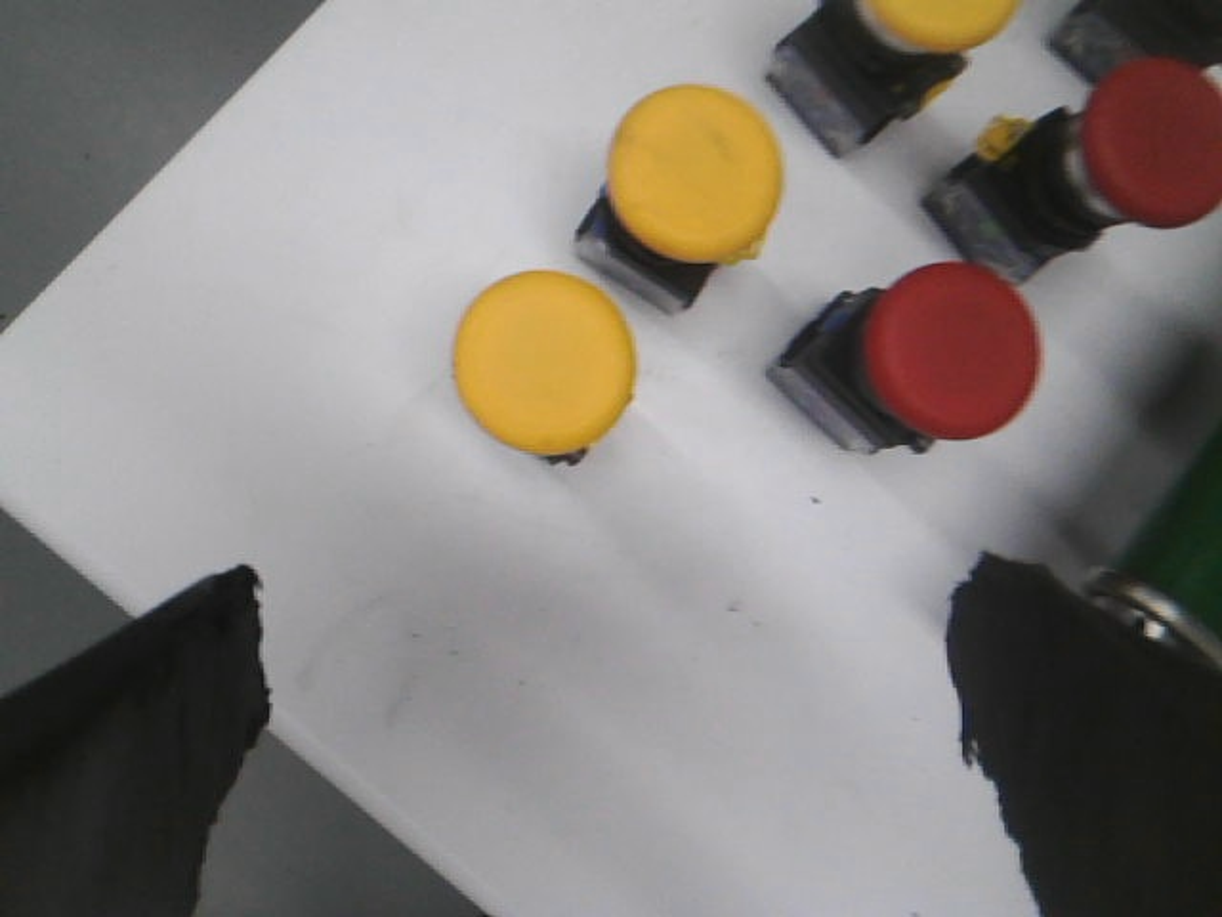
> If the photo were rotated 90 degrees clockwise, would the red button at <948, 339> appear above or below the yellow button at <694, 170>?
Below.
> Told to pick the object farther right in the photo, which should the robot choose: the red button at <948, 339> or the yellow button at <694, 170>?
The red button.
